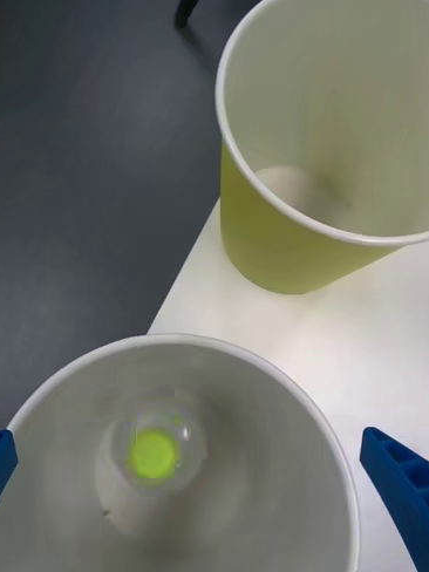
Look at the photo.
Taking depth into account, what's the distance between the gray bin near (300, 544) and the spot at (274, 284)?
0.25 meters.
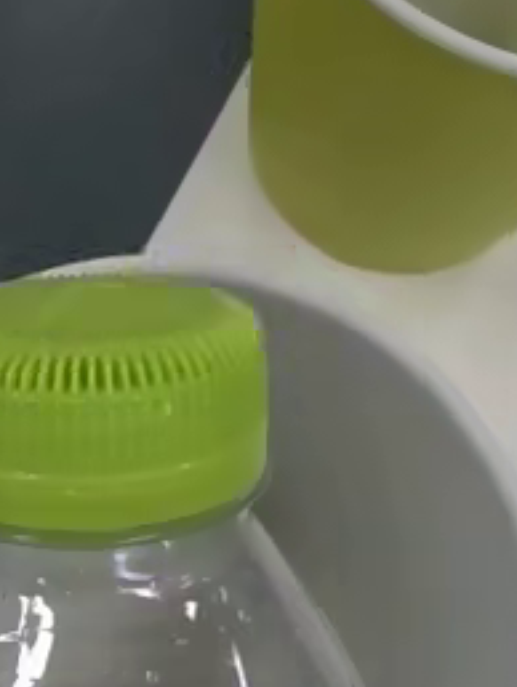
Taking depth into account, what's the distance between the spot at (291, 62) and the gray bin near (513, 629)?
0.23 meters.
